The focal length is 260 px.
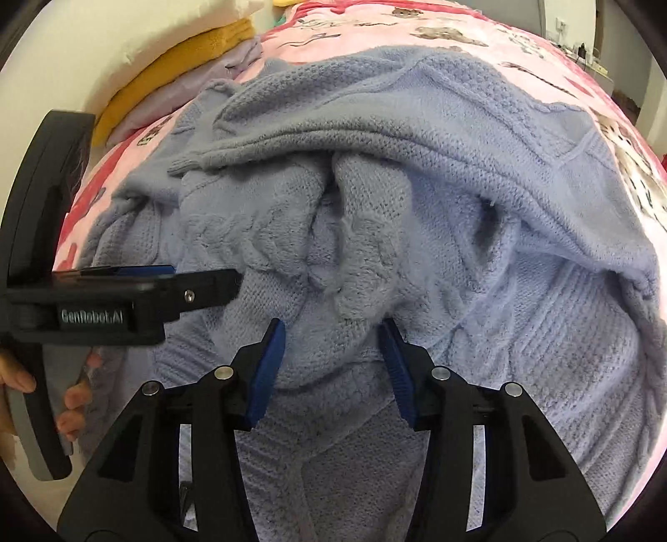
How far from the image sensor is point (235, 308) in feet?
0.390

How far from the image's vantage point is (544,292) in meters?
0.104

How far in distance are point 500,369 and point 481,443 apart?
36 mm

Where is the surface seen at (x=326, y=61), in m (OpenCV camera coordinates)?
(-0.005, -0.153, 0.152)

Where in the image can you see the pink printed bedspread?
(438, 29)

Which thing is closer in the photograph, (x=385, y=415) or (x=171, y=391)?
(x=171, y=391)

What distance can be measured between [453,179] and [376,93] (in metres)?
0.082

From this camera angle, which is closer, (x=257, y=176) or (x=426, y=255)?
(x=426, y=255)

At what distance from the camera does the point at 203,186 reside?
17.2cm

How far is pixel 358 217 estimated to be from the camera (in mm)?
104

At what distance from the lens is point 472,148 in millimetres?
95

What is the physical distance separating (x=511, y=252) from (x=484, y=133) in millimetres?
68

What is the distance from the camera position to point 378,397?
0.103 m

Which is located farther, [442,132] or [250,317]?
[250,317]

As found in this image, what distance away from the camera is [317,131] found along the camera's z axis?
11.8cm

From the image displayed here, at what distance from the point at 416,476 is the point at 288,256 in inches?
4.69

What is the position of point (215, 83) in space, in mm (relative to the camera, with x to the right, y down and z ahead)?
(-157, -239, 254)

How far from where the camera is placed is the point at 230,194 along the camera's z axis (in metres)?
0.158
